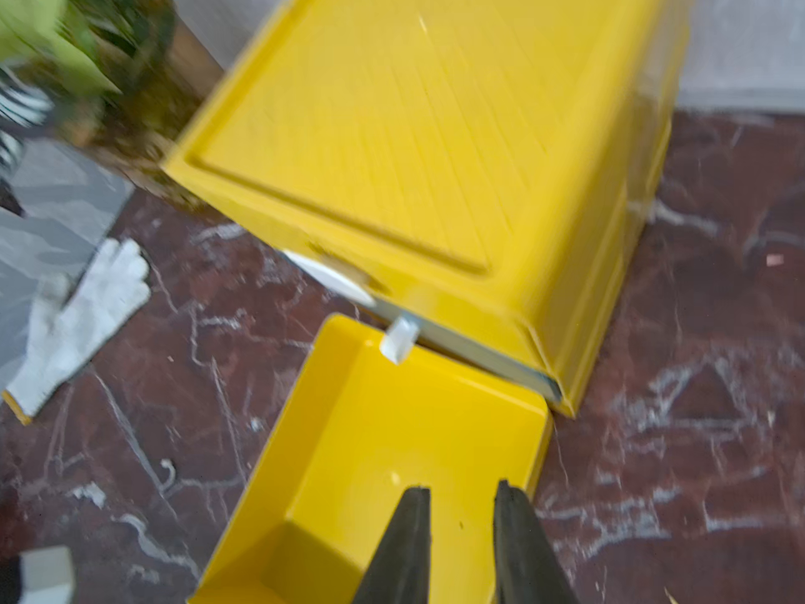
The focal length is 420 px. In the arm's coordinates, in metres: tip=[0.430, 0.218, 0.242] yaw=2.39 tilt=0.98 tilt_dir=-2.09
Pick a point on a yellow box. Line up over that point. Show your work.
Yellow box: at (430, 134)
Spot straight below the gripper: (566, 501)
Error right in the image: about -0.016 m
Error up in the image: about 0.114 m
Image right, in the arm's axes = (cos(yaw), sin(yaw)) = (cos(2.39), sin(2.39)) = (-0.731, 0.683)
Image up, in the arm's axes = (-sin(yaw), cos(yaw)) = (-0.683, -0.731)
Move = error right * image right + error up * image up = -0.016 * (-0.731, 0.683) + 0.114 * (-0.683, -0.731) = (-0.066, -0.094) m
Target = tip + move = (0.430, 0.218) + (-0.066, -0.094) = (0.364, 0.124) m
Length of the move = sqrt((-0.066)^2 + (-0.094)^2) = 0.115 m
Lined up before moving (within 0.02 m)? 0.115 >= 0.02, so no
